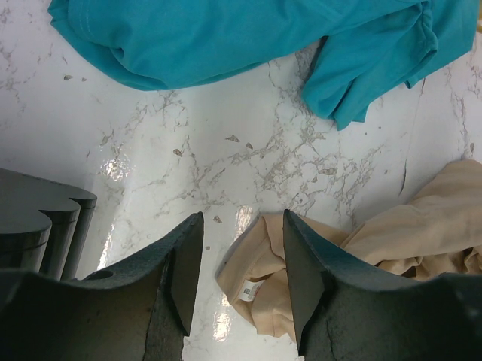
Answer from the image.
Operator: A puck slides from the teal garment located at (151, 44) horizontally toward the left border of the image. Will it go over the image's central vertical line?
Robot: no
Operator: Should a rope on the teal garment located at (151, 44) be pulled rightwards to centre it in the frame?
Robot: yes
